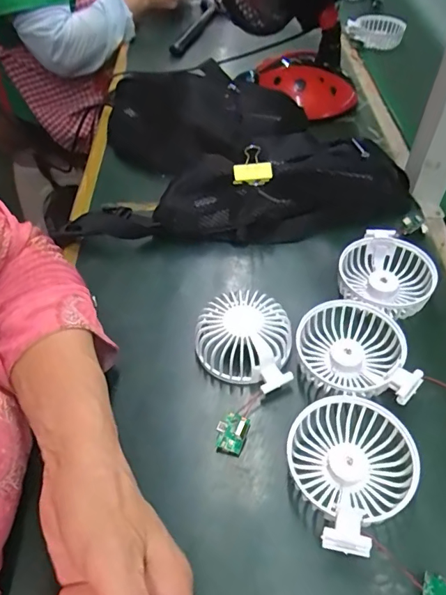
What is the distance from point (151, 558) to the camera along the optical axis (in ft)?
0.718

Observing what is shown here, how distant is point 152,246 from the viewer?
51.1cm

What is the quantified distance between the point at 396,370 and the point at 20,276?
0.304 metres

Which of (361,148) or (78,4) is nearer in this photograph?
(361,148)

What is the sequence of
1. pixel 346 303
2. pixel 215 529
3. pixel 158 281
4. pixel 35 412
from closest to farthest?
pixel 35 412 < pixel 215 529 < pixel 346 303 < pixel 158 281

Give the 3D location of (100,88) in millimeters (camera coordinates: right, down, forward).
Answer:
(-244, -415, 908)

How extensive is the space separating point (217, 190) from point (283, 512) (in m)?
0.329

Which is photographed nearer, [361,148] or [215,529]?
[215,529]

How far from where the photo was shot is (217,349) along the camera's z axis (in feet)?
1.315

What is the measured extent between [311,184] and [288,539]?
0.371m

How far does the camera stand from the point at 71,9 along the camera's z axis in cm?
81.8

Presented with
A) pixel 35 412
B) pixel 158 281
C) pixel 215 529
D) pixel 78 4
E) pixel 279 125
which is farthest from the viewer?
pixel 78 4

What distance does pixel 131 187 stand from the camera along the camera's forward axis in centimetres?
62.9

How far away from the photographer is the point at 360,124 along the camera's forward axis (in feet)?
2.149

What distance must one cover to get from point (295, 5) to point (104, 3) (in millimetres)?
409

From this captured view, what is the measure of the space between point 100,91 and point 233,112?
17.87 inches

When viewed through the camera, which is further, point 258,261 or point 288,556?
point 258,261

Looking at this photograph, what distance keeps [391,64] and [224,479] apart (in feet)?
2.594

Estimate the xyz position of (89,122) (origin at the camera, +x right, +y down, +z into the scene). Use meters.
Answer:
(-0.275, -0.360, 0.944)

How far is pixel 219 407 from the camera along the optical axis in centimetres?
38.9

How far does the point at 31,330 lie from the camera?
1.052ft

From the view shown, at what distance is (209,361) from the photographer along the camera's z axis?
407mm

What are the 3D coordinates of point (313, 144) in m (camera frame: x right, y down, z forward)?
(0.105, -0.178, 0.533)
